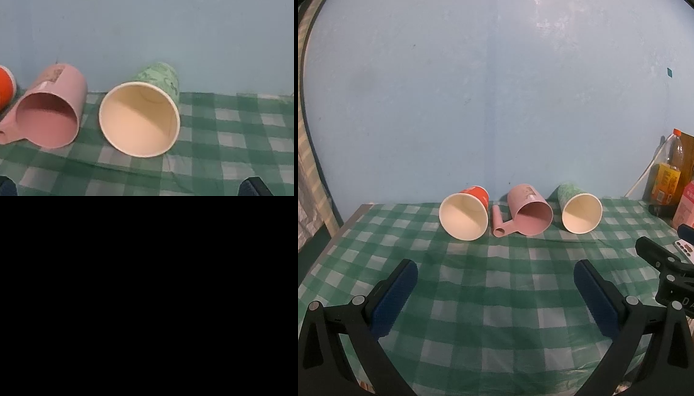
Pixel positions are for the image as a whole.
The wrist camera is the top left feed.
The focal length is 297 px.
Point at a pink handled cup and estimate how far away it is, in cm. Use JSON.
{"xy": [47, 114], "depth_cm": 35.5}
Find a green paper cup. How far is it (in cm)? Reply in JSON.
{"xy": [143, 114], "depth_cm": 36.7}
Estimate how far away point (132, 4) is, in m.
0.386
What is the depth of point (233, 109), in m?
0.414
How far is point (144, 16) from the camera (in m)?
0.393
